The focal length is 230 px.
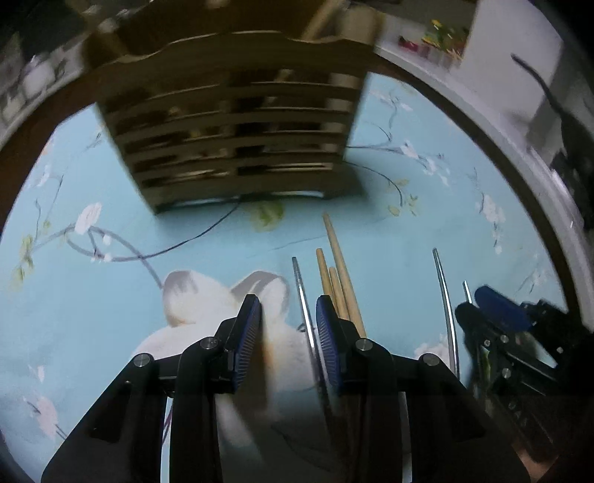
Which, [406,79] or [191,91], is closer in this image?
[191,91]

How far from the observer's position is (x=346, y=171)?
0.619 feet

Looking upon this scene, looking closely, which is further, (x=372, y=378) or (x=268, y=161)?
(x=268, y=161)

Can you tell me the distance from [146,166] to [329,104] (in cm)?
11.4

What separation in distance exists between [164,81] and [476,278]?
25.3 cm

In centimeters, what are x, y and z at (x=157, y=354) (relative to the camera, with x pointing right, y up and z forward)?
(-7.3, -6.3, 10.4)

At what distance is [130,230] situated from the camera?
14.3 centimetres

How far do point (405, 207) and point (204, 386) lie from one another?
0.614 feet

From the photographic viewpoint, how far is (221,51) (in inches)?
2.76

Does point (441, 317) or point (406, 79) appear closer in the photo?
point (441, 317)

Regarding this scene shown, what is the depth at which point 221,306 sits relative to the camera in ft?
0.405

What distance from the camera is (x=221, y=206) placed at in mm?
159

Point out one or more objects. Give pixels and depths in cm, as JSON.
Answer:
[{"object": "light blue cloth", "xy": [111, 297], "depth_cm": 11.6}, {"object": "slatted wooden utensil holder", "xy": [230, 134], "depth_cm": 11.3}]

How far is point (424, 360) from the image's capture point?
61 millimetres

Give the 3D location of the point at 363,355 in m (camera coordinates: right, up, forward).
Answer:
(0.026, -0.038, 0.068)

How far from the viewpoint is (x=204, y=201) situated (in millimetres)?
160

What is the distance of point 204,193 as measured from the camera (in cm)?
14.8
